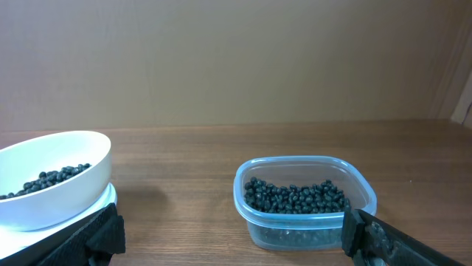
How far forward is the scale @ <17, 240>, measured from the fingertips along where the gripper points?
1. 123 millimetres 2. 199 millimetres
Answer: 1.
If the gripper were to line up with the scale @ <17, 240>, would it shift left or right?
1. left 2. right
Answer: 1.
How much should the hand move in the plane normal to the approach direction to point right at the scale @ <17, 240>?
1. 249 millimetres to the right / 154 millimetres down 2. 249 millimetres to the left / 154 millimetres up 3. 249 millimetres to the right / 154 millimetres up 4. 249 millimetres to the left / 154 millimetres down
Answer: 4.
